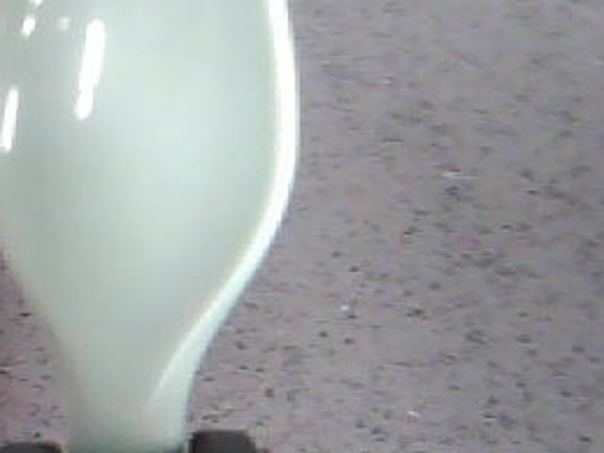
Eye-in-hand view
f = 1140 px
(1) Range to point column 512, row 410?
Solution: Looks like 13.9 in.
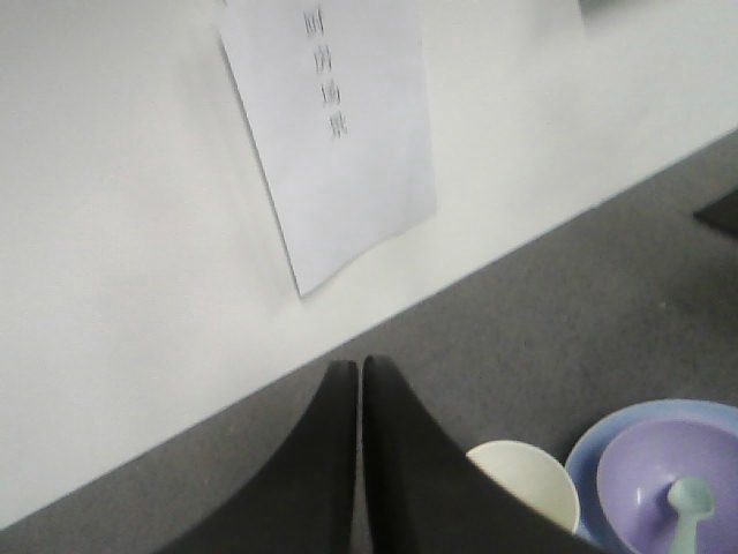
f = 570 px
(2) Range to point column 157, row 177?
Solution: Looks like 20.9 in.
